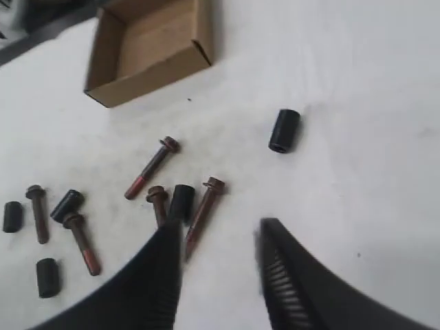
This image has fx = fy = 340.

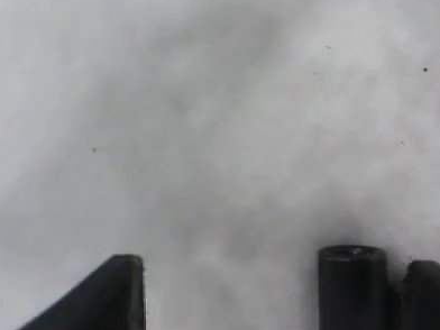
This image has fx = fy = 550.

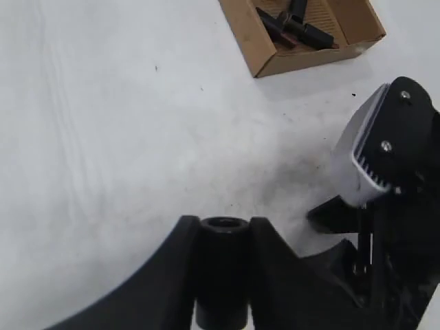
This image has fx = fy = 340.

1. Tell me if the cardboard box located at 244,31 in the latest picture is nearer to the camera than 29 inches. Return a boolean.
true
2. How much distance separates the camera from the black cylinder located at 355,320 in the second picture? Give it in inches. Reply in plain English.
Roughly 5.6 inches from the viewpoint.
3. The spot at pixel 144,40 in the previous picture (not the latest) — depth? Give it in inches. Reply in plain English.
It's roughly 5.9 inches from the lens.
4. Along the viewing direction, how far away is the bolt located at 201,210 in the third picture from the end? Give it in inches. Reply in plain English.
The camera is 11.0 inches from the bolt located at 201,210 in the third picture from the end.
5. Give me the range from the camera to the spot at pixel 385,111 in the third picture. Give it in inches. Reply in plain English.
I'd estimate 6.4 inches.
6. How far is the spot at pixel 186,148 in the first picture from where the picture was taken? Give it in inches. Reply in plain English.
Maybe 13.0 inches.
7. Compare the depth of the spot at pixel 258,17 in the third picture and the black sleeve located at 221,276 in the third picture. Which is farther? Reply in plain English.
That's the spot at pixel 258,17 in the third picture.
